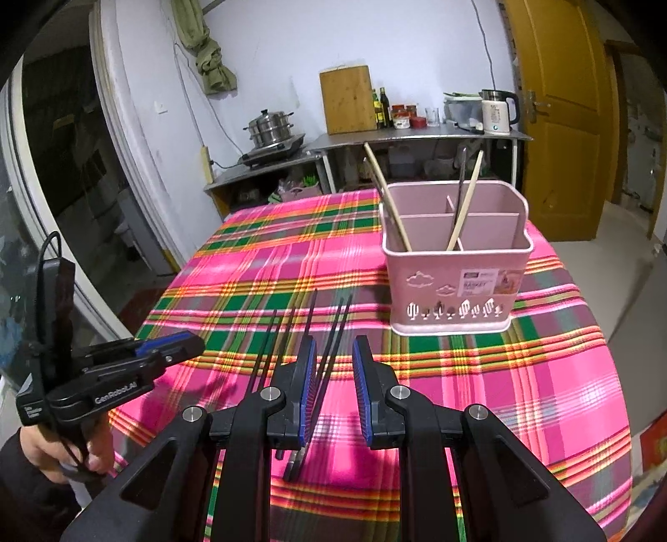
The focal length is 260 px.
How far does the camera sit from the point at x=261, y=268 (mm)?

454 mm

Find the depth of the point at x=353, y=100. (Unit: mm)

1282 mm

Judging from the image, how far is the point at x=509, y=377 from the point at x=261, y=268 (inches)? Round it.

16 in

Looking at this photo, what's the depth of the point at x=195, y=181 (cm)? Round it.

127 cm

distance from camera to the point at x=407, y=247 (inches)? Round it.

10 in

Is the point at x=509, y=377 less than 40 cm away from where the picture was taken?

yes

